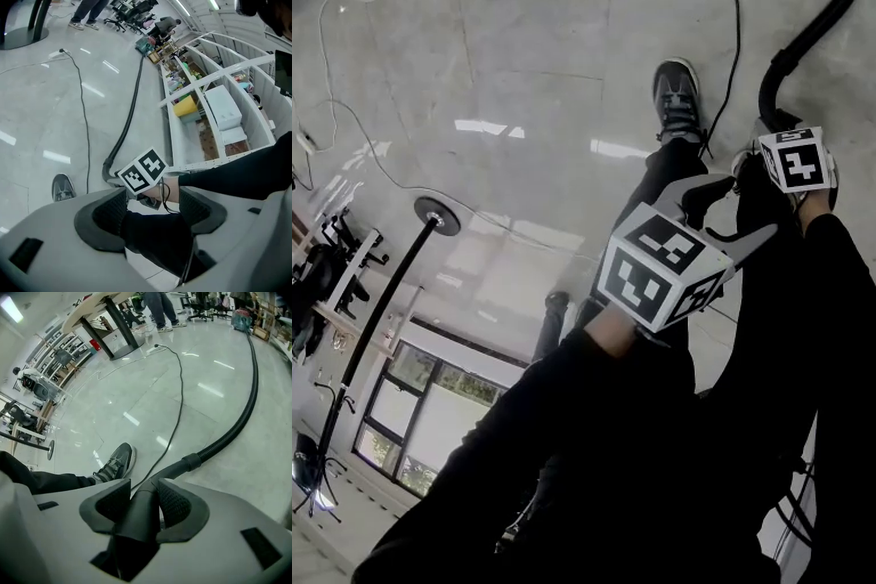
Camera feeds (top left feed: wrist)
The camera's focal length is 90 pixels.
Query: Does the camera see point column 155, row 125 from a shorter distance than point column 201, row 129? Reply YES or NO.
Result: YES.
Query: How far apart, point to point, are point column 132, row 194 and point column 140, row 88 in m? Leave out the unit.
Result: 1.210
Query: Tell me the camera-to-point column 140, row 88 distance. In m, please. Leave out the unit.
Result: 1.023
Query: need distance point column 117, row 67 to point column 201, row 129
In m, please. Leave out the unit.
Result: 1.609
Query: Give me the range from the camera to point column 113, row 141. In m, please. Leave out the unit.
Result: 0.591
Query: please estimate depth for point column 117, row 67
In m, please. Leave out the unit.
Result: 0.799
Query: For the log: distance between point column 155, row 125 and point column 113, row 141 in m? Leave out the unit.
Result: 0.613
